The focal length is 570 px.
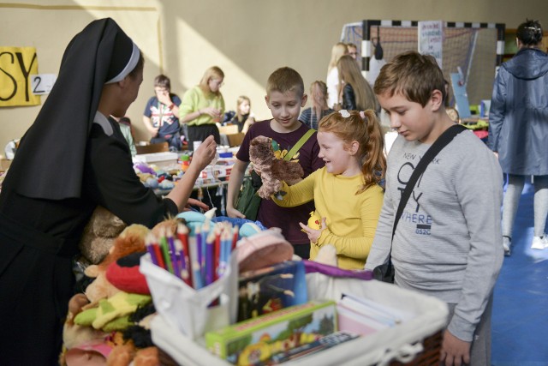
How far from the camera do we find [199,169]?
6.19 feet

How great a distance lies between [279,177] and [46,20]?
608cm

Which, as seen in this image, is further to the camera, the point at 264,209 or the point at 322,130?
the point at 264,209

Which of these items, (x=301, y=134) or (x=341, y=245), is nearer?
(x=341, y=245)

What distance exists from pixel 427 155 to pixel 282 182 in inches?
35.5

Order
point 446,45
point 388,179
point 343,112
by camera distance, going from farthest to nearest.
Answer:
1. point 446,45
2. point 343,112
3. point 388,179

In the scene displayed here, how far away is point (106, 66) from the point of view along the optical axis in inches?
61.5

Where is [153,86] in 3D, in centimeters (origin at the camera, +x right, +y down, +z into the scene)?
(-172, -138, 819)

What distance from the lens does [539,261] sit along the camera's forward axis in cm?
456

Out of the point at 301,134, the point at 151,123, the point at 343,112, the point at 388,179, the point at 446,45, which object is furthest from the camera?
the point at 446,45

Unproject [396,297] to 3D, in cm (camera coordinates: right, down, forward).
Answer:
(25, 23, 117)

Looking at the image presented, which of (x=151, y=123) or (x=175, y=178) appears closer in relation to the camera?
(x=175, y=178)

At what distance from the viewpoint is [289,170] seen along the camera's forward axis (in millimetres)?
2477

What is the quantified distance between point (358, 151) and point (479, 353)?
33.9 inches

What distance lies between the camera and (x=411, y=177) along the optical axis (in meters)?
1.63

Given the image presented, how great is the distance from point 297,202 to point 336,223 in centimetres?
33

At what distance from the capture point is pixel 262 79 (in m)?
9.35

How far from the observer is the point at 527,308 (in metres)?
3.66

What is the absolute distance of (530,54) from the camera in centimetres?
447

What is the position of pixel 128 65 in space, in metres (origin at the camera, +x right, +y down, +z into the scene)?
(-0.42, -0.33, 1.63)

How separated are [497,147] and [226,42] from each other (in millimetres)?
5171

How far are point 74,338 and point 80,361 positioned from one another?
0.07m

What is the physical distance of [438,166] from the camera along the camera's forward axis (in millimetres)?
1562
